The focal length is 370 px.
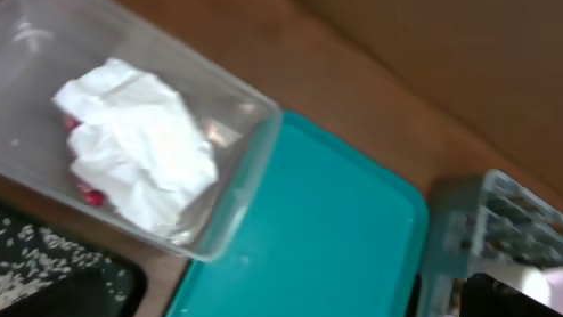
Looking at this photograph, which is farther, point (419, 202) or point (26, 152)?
point (419, 202)

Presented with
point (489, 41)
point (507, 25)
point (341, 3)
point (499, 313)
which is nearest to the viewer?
point (499, 313)

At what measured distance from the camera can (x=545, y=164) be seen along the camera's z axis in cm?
67.9

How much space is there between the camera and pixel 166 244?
1.139 ft

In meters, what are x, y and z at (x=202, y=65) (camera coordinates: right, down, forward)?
(-0.084, -0.098, 0.393)

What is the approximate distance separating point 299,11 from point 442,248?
1.378ft

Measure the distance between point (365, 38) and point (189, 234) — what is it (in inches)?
16.18

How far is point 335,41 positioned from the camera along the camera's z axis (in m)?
0.602

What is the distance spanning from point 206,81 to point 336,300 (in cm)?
33.0

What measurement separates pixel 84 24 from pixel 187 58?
0.125m

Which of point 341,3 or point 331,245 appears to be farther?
point 341,3

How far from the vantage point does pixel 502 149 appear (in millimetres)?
698

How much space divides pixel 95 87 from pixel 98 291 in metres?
0.355

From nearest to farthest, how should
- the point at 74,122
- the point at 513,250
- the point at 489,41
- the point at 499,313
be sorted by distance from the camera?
1. the point at 499,313
2. the point at 74,122
3. the point at 489,41
4. the point at 513,250

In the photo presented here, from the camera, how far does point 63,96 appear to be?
368 millimetres

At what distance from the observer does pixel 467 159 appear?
66.7 cm

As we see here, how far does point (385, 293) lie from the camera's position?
0.532 meters

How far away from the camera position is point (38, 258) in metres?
0.377

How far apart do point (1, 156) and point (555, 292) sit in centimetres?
75.9

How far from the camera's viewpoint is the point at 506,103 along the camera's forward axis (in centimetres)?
59.1

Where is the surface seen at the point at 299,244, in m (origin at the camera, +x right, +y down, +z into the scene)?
(0.024, 0.115, 0.495)

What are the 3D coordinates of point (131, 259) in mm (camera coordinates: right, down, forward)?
(-167, 112, 414)
